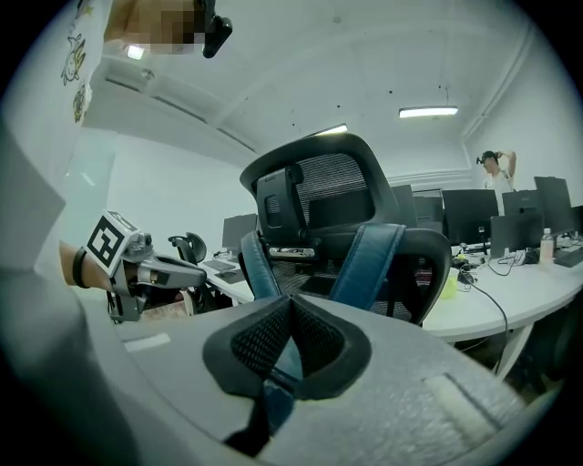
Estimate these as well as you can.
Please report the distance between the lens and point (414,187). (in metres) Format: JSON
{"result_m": 2.426}

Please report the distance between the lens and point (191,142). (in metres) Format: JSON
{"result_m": 1.831}

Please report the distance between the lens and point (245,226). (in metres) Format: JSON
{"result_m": 1.153}

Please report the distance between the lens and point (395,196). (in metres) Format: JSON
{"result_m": 0.520}

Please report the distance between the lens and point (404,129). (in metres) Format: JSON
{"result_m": 2.057}

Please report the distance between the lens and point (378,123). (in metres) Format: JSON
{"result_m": 2.134}

